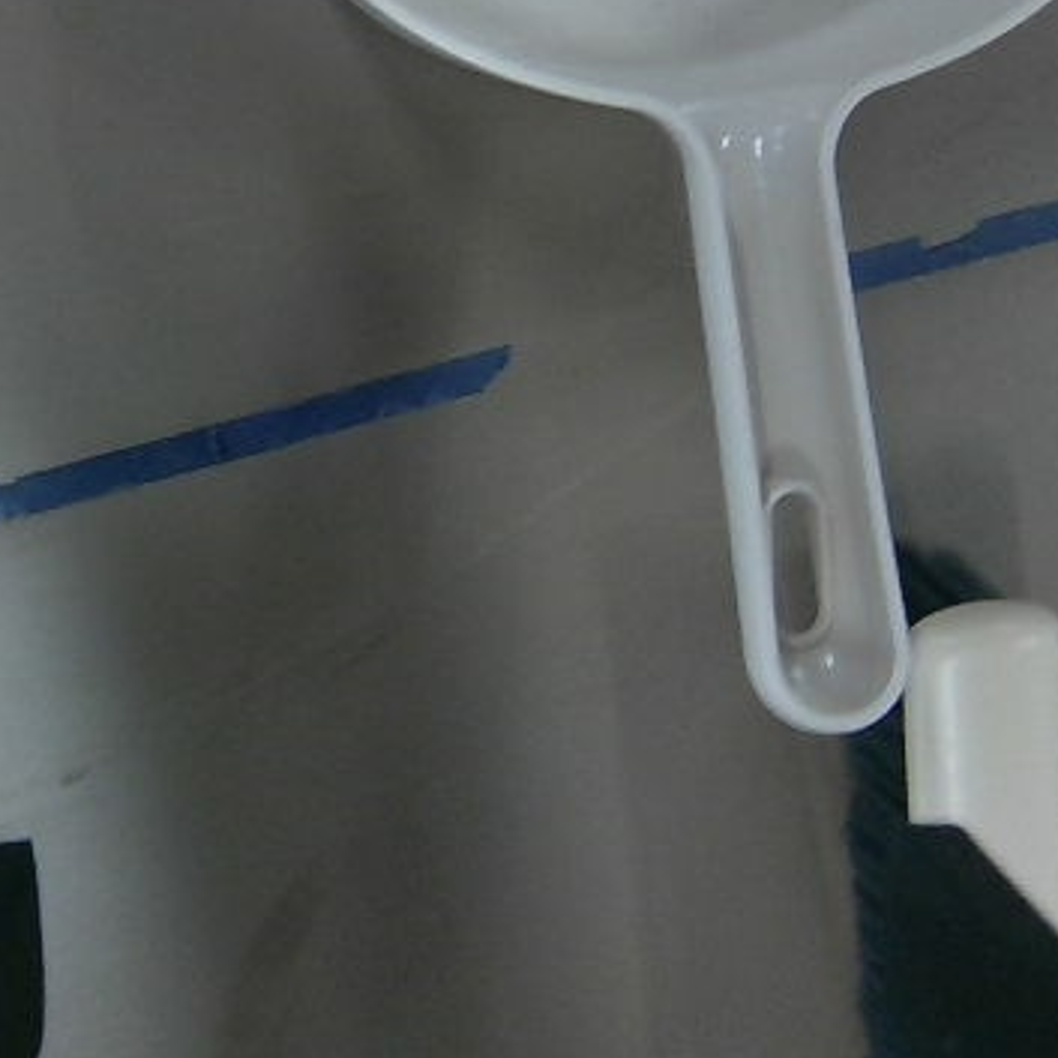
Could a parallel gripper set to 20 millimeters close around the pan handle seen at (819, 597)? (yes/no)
No
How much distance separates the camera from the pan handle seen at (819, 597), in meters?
0.286 meters
